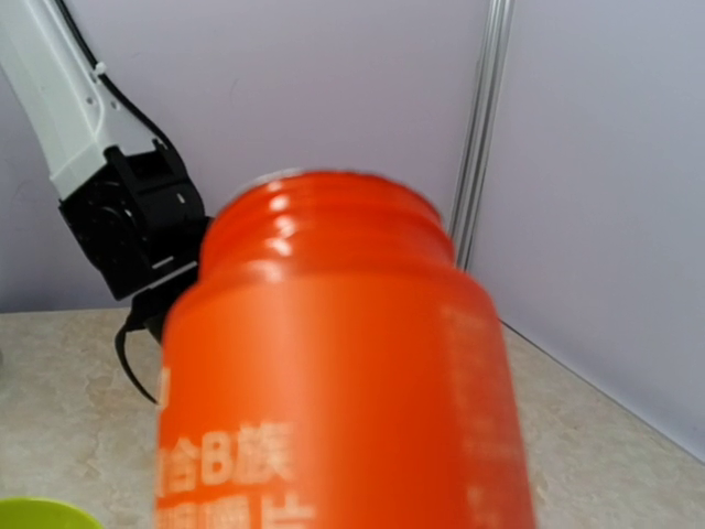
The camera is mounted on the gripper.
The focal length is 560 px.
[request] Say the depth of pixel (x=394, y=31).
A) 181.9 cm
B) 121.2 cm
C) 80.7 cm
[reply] C)
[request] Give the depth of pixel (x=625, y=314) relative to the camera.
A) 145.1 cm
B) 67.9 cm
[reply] B)
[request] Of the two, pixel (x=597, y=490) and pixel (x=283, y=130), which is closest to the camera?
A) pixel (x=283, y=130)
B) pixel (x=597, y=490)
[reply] B)
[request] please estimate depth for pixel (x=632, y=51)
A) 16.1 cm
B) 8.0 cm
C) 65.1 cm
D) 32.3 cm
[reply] C)
